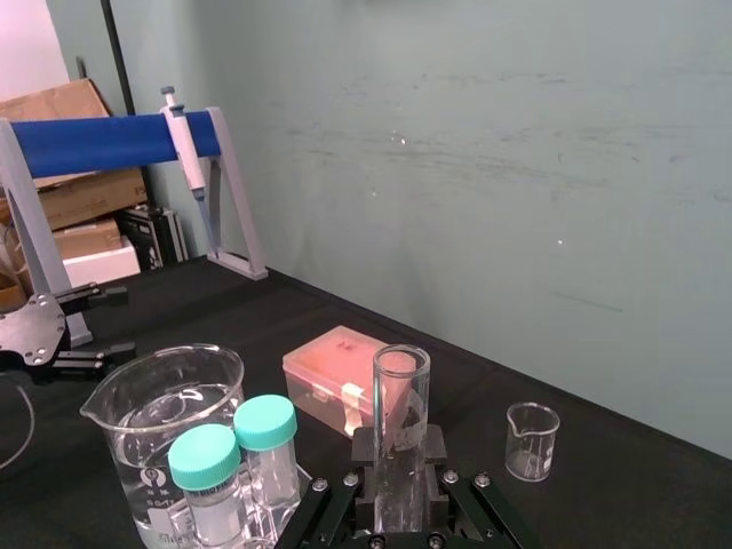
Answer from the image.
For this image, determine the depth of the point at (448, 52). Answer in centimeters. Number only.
73.7
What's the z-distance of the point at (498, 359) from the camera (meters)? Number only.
0.869
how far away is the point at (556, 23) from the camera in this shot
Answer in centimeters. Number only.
61.1
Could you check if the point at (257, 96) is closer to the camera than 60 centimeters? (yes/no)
no
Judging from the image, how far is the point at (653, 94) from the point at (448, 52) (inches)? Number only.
12.7
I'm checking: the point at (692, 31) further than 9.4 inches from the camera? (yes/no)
yes
